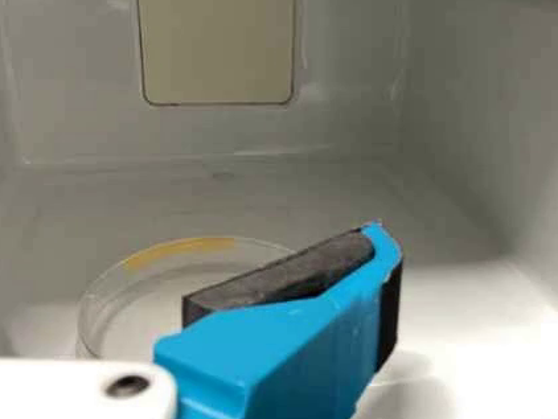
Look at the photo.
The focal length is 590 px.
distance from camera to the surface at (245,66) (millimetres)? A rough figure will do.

Maybe 432 mm.

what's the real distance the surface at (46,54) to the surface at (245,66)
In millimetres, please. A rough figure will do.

Around 132 mm.

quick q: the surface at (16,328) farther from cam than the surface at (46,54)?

No.

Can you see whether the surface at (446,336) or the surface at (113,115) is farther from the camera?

It would be the surface at (113,115).

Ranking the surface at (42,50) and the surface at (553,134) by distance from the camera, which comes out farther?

It would be the surface at (42,50).

